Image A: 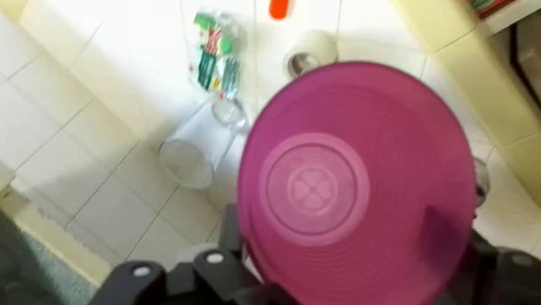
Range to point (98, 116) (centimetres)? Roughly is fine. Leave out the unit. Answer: 78
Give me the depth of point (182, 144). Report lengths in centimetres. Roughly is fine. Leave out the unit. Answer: 67
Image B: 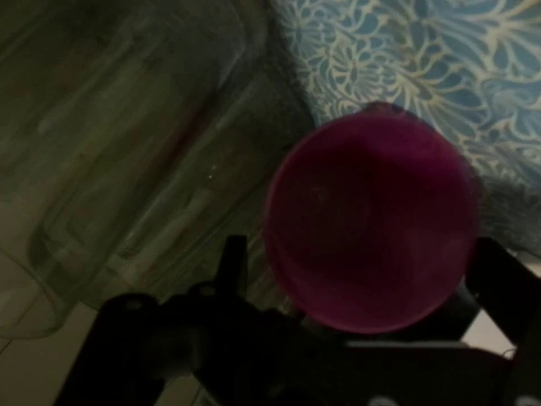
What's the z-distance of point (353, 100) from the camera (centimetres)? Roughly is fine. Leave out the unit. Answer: 16
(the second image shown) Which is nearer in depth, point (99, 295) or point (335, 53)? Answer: point (335, 53)
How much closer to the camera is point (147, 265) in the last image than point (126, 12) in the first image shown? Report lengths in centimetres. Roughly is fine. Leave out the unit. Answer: 42
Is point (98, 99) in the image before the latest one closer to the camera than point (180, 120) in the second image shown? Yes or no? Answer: No
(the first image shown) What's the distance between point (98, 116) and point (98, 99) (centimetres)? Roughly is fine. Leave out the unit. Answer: 3
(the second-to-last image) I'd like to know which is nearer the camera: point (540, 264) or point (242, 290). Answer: point (242, 290)
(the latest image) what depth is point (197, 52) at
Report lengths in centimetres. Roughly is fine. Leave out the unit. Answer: 16
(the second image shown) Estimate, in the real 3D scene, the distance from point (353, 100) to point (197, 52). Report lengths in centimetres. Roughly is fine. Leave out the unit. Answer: 6
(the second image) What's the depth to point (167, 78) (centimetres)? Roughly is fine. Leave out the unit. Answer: 16
